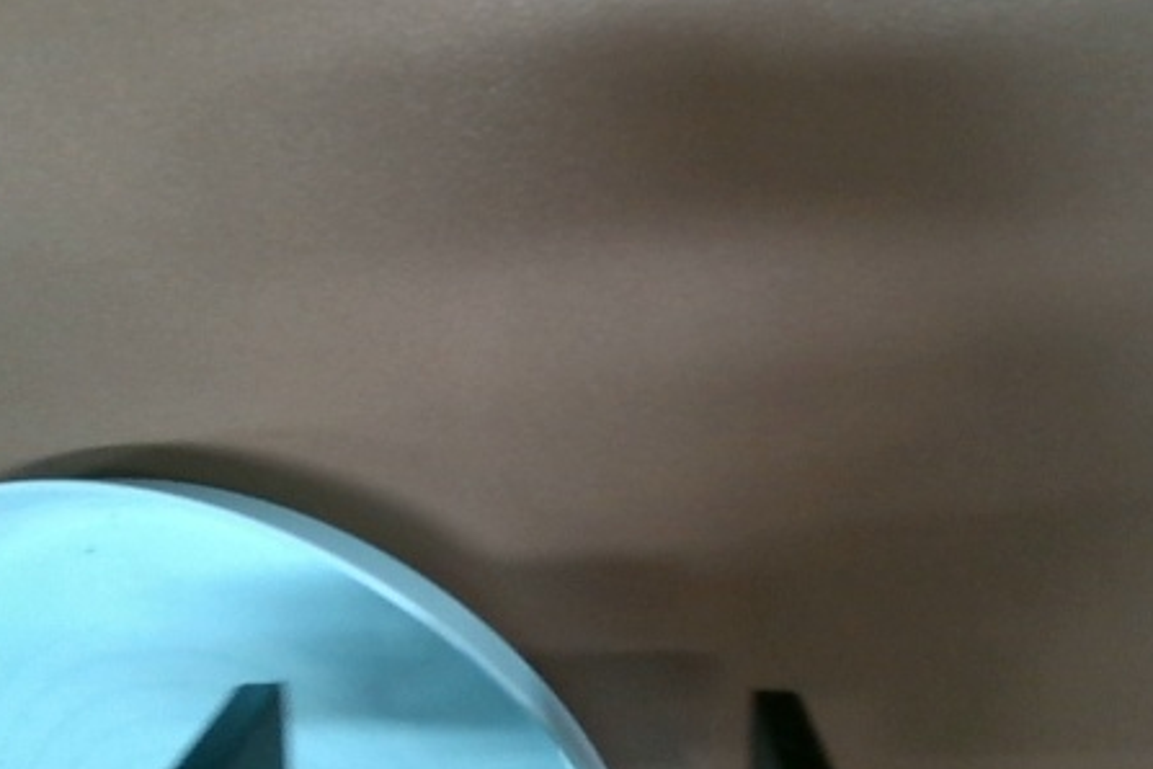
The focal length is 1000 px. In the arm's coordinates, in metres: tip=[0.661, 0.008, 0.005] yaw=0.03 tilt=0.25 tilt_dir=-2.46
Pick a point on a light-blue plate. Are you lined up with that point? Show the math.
Light-blue plate: at (3, 654)
Where the gripper would land: (532, 715)
Gap right in the image ≈ -0.102 m
Gap up in the image ≈ 0.001 m
Image right, in the arm's axes = (cos(yaw), sin(yaw)) = (cos(0.03), sin(0.03)) = (1.000, 0.030)
Image up, in the arm's axes = (-sin(yaw), cos(yaw)) = (-0.030, 1.000)
Move = gap right × image right + gap up × image up = -0.102 × (1.000, 0.030) + 0.001 × (-0.030, 1.000) = (-0.102, -0.002) m
Target = tip + move = (0.661, 0.008) + (-0.102, -0.002) = (0.559, 0.006) m
Distance to move = √((-0.102)² + (-0.002)²) = 0.102 m
Lined up (within 0.02 m)? 0.102 ≥ 0.02, so no
